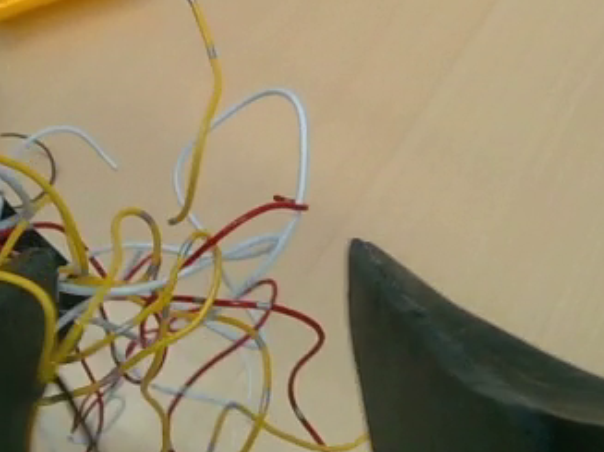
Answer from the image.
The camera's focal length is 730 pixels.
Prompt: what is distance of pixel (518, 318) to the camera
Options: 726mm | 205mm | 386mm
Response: 386mm

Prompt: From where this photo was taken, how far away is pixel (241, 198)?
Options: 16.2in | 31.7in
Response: 16.2in

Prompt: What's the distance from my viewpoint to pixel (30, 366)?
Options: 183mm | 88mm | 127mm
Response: 127mm

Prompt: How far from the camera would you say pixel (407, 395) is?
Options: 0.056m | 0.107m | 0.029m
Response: 0.107m

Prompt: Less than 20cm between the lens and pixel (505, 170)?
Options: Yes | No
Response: No

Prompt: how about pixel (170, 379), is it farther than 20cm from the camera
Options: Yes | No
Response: Yes

